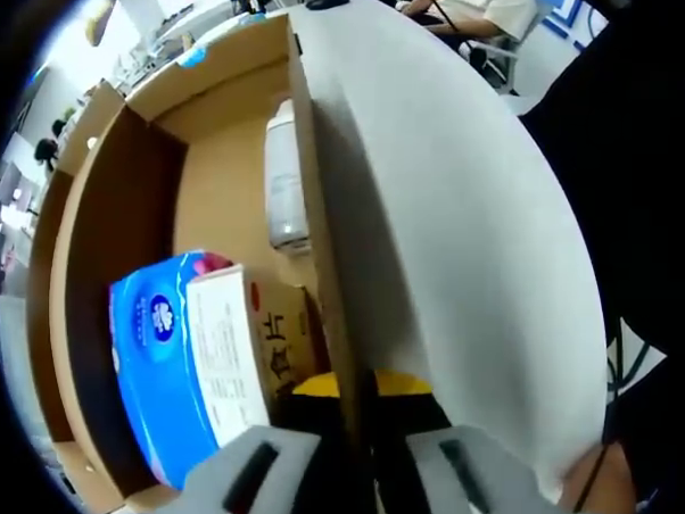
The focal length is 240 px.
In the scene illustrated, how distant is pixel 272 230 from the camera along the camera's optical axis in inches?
4.72

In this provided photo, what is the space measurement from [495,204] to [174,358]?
0.209 m

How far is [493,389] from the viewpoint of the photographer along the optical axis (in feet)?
0.374

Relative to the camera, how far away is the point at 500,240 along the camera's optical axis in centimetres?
13.7

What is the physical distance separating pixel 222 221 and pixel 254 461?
15.6 centimetres

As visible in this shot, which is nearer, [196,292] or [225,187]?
[196,292]

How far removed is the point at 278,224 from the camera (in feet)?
0.392

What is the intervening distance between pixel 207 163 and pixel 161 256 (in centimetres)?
9.0

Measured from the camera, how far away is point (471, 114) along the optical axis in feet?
0.546

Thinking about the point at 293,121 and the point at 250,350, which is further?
the point at 293,121

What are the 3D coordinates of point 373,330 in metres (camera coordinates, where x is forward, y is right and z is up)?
(0.133, 0.018, -0.042)

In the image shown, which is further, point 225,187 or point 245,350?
point 225,187

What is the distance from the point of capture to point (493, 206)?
14.3 centimetres

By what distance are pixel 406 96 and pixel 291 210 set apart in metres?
0.157

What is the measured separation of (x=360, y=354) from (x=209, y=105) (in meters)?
0.228

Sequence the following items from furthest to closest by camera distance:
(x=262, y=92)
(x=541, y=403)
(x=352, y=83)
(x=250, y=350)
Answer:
1. (x=352, y=83)
2. (x=262, y=92)
3. (x=541, y=403)
4. (x=250, y=350)

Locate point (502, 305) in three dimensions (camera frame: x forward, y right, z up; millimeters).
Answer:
(127, 102, -30)

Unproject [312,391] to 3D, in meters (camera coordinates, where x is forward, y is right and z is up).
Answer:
(0.084, -0.013, -0.053)

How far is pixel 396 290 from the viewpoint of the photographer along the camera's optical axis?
0.137 m

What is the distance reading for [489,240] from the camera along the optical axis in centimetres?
13.8

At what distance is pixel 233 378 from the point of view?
6.9 centimetres

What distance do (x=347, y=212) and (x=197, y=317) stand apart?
0.354 ft

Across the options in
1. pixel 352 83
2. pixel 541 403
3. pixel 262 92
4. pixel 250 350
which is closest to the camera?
pixel 250 350
